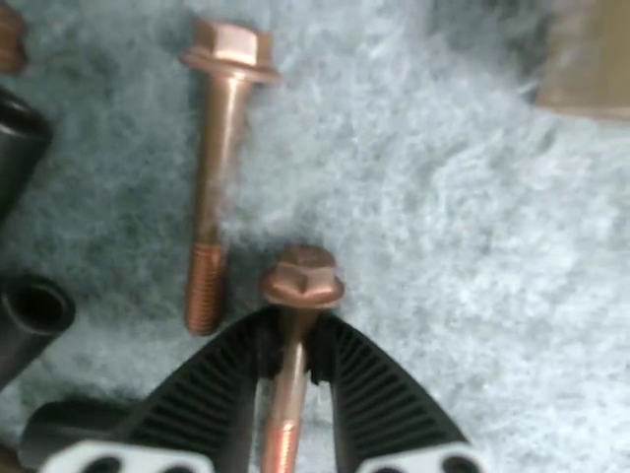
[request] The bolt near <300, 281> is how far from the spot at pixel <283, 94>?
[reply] 4.1 cm.
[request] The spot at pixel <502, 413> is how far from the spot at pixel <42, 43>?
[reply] 14.2 cm.
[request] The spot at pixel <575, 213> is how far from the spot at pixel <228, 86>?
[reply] 8.0 cm.
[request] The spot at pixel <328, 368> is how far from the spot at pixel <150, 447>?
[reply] 4.3 cm.
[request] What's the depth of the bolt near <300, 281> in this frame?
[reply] 9.7 cm.
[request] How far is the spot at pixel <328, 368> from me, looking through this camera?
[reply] 10.4 cm.
